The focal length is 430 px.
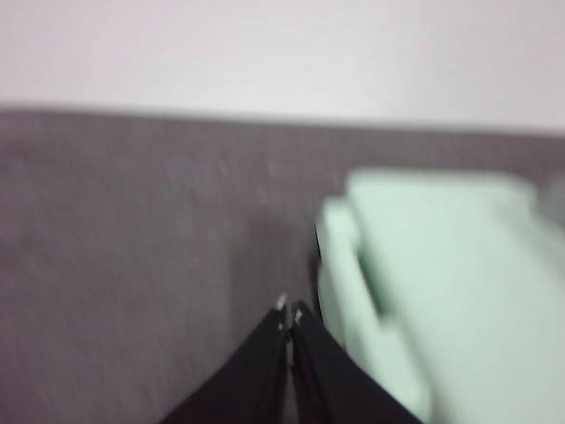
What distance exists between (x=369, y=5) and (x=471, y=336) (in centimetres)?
55.7

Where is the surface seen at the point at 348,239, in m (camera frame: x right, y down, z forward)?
(0.046, 0.019, 0.292)

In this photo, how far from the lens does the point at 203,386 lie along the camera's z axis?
0.078 metres

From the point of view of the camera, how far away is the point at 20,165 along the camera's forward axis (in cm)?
48.4

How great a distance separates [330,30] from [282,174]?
0.264 meters

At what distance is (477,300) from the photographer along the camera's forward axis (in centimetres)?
23.0

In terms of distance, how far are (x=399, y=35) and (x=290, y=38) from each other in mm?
169

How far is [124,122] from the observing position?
2.037 feet

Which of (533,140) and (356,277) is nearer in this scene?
(356,277)

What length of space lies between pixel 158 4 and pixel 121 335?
485 millimetres

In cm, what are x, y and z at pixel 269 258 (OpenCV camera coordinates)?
(-1.1, 4.2, 38.4)

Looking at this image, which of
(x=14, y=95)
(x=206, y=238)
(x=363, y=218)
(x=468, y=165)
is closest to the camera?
(x=363, y=218)

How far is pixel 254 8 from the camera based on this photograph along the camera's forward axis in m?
0.616

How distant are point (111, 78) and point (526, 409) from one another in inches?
25.68

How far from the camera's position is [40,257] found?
0.358m

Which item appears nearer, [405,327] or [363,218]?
[405,327]

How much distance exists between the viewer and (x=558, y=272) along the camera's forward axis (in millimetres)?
254

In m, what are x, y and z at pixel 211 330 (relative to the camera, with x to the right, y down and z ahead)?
(-0.051, 0.086, 0.310)

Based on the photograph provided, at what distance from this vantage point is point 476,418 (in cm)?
17.3

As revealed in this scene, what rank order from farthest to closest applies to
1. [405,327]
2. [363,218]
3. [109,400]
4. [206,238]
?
1. [206,238]
2. [363,218]
3. [109,400]
4. [405,327]

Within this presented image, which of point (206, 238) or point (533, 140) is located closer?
point (206, 238)

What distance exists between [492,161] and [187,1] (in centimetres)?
48.6

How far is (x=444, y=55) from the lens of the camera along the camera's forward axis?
2.232ft
